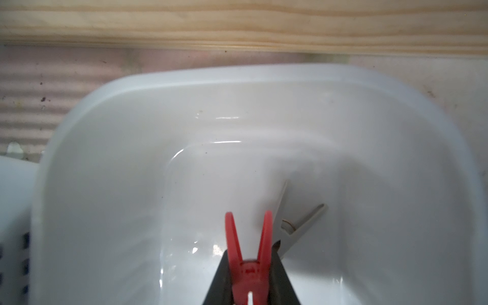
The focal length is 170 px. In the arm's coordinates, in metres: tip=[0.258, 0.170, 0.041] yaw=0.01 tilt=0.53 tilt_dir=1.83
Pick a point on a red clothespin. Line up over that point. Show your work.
Red clothespin: at (249, 280)
Spot straight below the gripper: (247, 256)
Offset right in the image ≈ 0.004 m
Offset up in the image ≈ 0.001 m
Image right, in the arm's axes = (cos(yaw), sin(yaw)) = (cos(0.01), sin(0.01)) = (1.000, 0.010)
Image up, in the arm's axes = (-sin(yaw), cos(yaw)) = (-0.010, 1.000)
Move = offset right × image right + offset up × image up = 0.004 × (1.000, 0.010) + 0.001 × (-0.010, 1.000) = (0.004, 0.001) m
Target = tip + move = (0.258, 0.170) + (0.004, 0.001) = (0.262, 0.171) m
Distance to move = √(0.004² + 0.001²) = 0.004 m
Lined up to begin with (within 0.02 m)? 0.004 < 0.02, so yes
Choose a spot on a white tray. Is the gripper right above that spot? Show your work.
White tray: at (105, 132)
Spot straight below the gripper: (247, 256)
Offset right in the image ≈ -0.060 m
Offset up in the image ≈ 0.061 m
Image right, in the arm's axes = (cos(yaw), sin(yaw)) = (cos(0.01), sin(0.01)) = (1.000, 0.010)
Image up, in the arm's axes = (-sin(yaw), cos(yaw)) = (-0.010, 1.000)
Move = offset right × image right + offset up × image up = -0.060 × (1.000, 0.010) + 0.061 × (-0.010, 1.000) = (-0.061, 0.060) m
Target = tip + move = (0.258, 0.170) + (-0.061, 0.060) = (0.197, 0.230) m
Distance to move = √((-0.061)² + 0.060²) = 0.086 m
Lined up (within 0.02 m)? 0.086 ≥ 0.02, so no
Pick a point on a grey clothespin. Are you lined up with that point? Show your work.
Grey clothespin: at (298, 224)
Spot straight below the gripper: (247, 256)
Offset right in the image ≈ 0.030 m
Offset up in the image ≈ 0.011 m
Image right, in the arm's axes = (cos(yaw), sin(yaw)) = (cos(0.01), sin(0.01)) = (1.000, 0.010)
Image up, in the arm's axes = (-sin(yaw), cos(yaw)) = (-0.010, 1.000)
Move = offset right × image right + offset up × image up = 0.030 × (1.000, 0.010) + 0.011 × (-0.010, 1.000) = (0.030, 0.011) m
Target = tip + move = (0.258, 0.170) + (0.030, 0.011) = (0.288, 0.181) m
Distance to move = √(0.030² + 0.011²) = 0.032 m
Lined up (within 0.02 m)? 0.032 ≥ 0.02, so no
